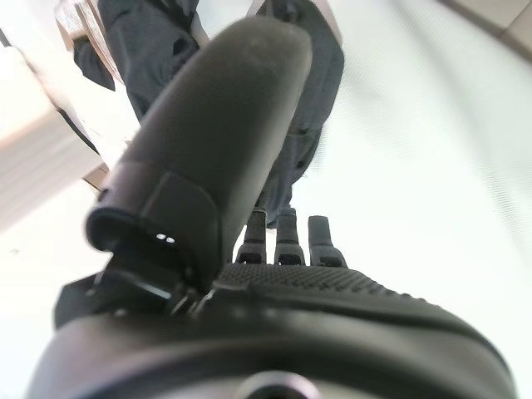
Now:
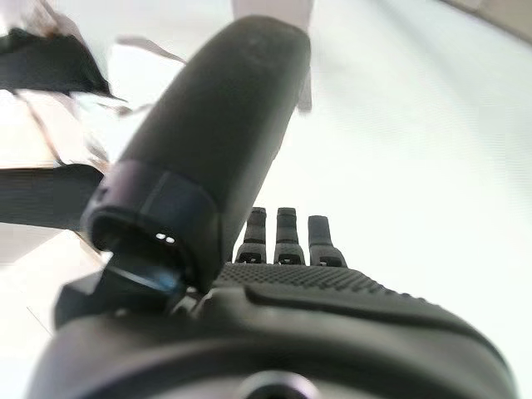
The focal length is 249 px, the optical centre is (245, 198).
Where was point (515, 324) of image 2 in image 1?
[490, 303]
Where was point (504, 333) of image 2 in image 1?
[481, 308]
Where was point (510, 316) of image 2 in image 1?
[487, 297]
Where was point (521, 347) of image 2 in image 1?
[493, 318]
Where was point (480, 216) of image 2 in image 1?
[476, 227]
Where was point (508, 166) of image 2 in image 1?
[506, 189]
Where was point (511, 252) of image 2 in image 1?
[496, 254]
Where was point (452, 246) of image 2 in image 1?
[450, 246]
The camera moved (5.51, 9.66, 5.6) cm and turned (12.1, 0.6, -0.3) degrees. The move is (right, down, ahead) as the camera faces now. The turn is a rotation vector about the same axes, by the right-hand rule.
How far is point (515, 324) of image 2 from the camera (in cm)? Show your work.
Match in image 1: (490, 303)
Lens distortion: small
Corrected for the turn = (490, 303) rotated by (-12.1, -0.6, 0.3) degrees = (514, 372)
Disparity in y = 372 - 324 = 48 px
Pixels from centre = 372 - 198 = 174 px
Depth = (focal length × move down - pixels from centre × move ahead) / disparity = (249 × 9.66 - 174 × 5.6) / 48 = (2405.34 - 974.4) / 48 = 1430.94 / 48 = 29.8 cm
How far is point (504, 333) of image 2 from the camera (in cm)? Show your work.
Match in image 1: (481, 308)
Lens distortion: small
Corrected for the turn = (481, 308) rotated by (-12.1, -0.6, 0.3) degrees = (505, 378)
Disparity in y = 378 - 333 = 45 px
Pixels from centre = 378 - 198 = 180 px
Depth = (focal length × move down - pixels from centre × move ahead) / disparity = (249 × 9.66 - 180 × 5.6) / 45 = (2405.34 - 1008) / 45 = 1397.34 / 45 = 31.1 cm
